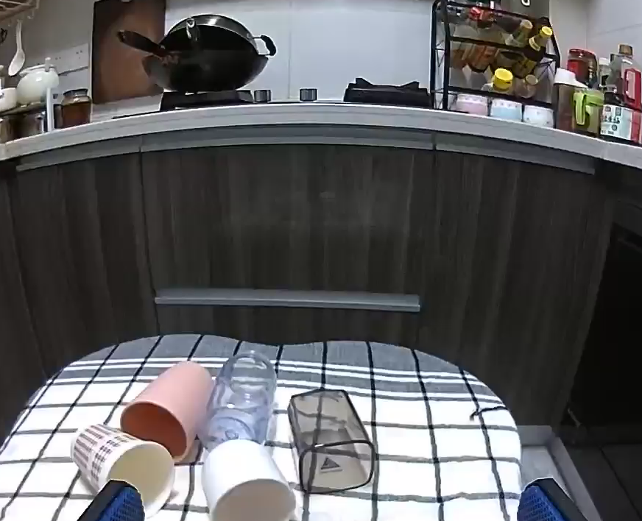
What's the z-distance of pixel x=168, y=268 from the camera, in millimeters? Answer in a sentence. Pixel x=168, y=268 sits 966 millimeters from the camera.
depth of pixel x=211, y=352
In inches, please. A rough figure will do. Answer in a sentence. The camera sees pixel x=211, y=352 at a depth of 24 inches.
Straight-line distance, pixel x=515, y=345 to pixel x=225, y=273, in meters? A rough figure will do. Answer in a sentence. The distance from pixel x=515, y=345 to pixel x=225, y=273 is 0.67 meters.
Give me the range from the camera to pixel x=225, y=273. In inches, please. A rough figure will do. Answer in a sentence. From the viewpoint of this photo, pixel x=225, y=273 is 38 inches away.
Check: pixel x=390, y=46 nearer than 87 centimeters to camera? Nope
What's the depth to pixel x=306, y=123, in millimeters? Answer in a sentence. Pixel x=306, y=123 appears at a camera distance of 845 millimeters.
